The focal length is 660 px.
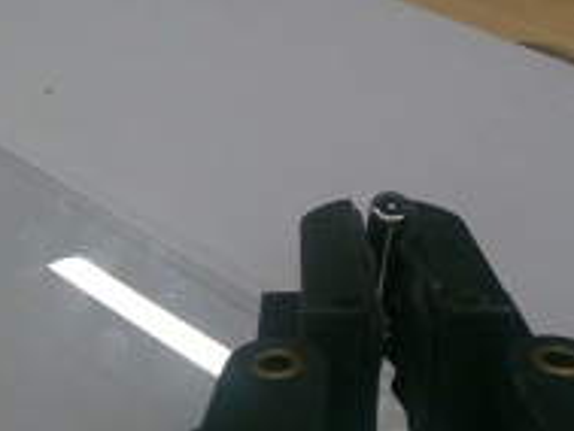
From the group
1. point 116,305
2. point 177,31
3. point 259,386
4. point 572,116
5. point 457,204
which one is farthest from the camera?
point 177,31

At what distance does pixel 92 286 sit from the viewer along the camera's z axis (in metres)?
0.16

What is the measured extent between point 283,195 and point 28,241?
0.07m

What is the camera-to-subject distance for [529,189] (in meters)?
0.19

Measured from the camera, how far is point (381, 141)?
20.1 cm

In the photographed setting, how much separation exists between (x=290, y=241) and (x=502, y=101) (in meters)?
0.09

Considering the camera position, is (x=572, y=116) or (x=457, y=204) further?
(x=572, y=116)

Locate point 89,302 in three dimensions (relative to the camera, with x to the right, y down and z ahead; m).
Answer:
(-0.047, 0.021, 0.161)

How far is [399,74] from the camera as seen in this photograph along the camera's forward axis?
0.22 metres

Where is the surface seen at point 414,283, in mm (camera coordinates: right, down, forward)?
(17, 9, 84)

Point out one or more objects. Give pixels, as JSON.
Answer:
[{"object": "thin metal pin", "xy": [390, 213]}]

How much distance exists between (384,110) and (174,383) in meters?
0.11

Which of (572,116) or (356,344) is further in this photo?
(572,116)

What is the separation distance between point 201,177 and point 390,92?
7.1 centimetres

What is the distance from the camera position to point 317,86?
219 mm

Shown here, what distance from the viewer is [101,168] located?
0.19m

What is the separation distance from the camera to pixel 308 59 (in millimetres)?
229

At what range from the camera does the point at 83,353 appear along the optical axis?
0.15 metres
